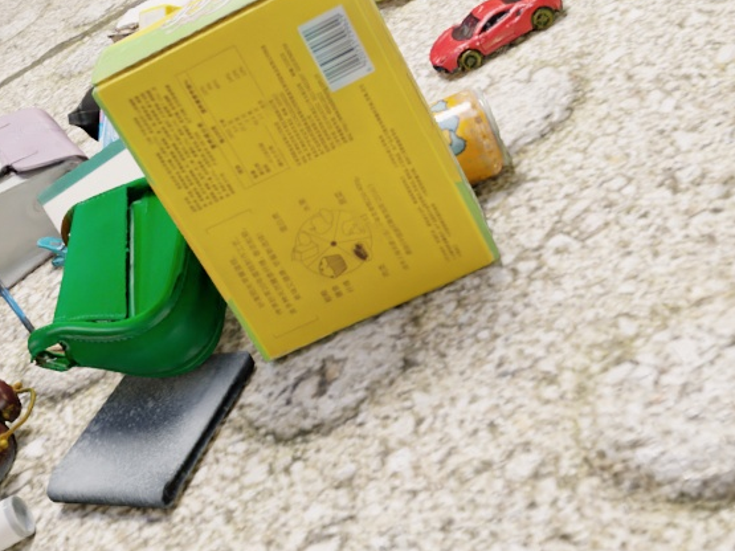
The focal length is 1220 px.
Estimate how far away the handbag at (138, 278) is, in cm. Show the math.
Edges: (138, 178), (138, 376)
True size ≈ 12.7 cm
Apparent size = 376 - 178 = 198 px
Distance = focal length * true size / apparent size = 1220 * 12.7 / 198 = 78.3 cm
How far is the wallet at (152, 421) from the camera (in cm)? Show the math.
Edges: (49, 496), (252, 357)
True size ≈ 14.9 cm
Apparent size = sqrt((252 - 49)^2 + (496 - 357)^2) = 246 px
Distance = focal length * true size / apparent size = 1220 * 14.9 / 246 = 73.9 cm
